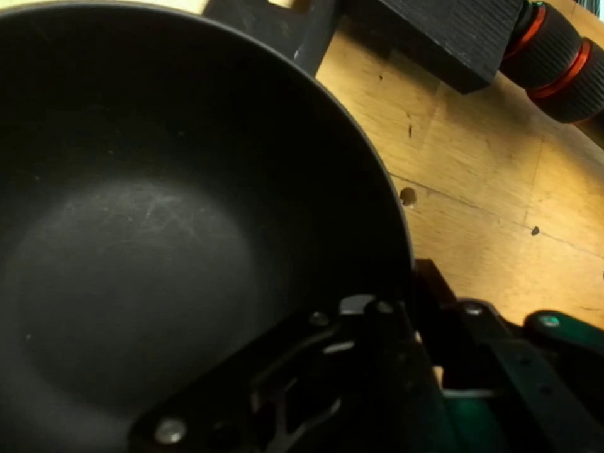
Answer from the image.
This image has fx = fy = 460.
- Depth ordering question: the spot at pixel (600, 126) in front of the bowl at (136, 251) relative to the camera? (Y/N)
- N.
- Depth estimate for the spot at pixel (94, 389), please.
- Roughly 0.168 meters.
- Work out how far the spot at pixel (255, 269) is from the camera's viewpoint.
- Roughly 0.187 meters.
